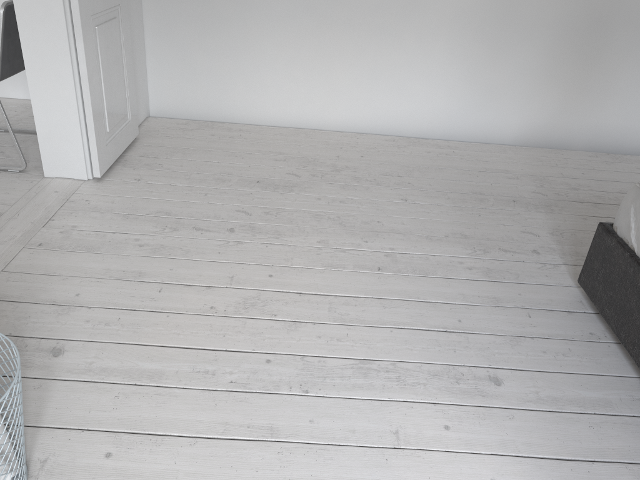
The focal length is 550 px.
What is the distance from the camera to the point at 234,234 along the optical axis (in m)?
2.45

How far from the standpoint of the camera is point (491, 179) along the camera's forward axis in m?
3.25

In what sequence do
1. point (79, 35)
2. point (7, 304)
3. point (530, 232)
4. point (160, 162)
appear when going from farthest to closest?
point (160, 162)
point (530, 232)
point (79, 35)
point (7, 304)

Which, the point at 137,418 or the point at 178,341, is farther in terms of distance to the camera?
the point at 178,341

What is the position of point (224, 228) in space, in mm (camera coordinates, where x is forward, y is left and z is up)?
(2488, 428, 43)

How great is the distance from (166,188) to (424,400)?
5.68 feet

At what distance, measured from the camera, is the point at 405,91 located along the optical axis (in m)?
3.70

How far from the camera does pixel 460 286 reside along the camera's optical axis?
7.32 feet

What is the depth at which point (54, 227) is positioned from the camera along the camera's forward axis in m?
2.38

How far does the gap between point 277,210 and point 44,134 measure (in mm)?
1188

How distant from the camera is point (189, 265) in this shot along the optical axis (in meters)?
2.20

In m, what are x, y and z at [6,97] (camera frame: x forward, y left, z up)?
(3.83, 2.17, 0.97)

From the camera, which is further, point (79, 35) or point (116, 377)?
point (79, 35)

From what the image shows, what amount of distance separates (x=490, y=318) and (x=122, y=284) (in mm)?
1373

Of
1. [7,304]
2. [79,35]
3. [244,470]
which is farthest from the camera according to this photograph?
[79,35]

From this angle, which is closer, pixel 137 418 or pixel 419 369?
pixel 137 418

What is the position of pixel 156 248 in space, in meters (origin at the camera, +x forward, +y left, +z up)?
(2.29, 0.68, -0.04)

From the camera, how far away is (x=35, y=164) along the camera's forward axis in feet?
9.59

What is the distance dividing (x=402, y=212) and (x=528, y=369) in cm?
112

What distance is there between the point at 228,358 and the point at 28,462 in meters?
0.60

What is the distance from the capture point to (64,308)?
191 centimetres

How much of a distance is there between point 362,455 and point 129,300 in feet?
3.28

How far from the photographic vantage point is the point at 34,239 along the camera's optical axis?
7.48ft
